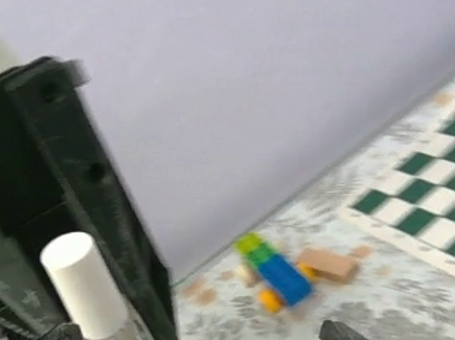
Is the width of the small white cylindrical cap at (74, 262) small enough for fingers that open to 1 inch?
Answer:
Yes
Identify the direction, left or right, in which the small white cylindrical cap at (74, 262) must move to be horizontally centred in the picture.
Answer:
Right
